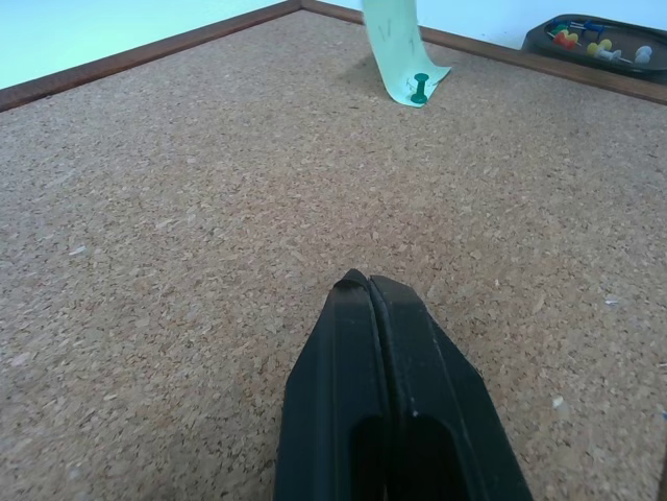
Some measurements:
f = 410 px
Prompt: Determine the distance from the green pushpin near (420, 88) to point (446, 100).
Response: 14 mm

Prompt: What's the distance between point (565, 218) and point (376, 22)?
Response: 123 mm

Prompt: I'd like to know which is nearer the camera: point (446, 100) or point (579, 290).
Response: Point (579, 290)

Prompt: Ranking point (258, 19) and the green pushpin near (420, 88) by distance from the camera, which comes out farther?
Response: Point (258, 19)

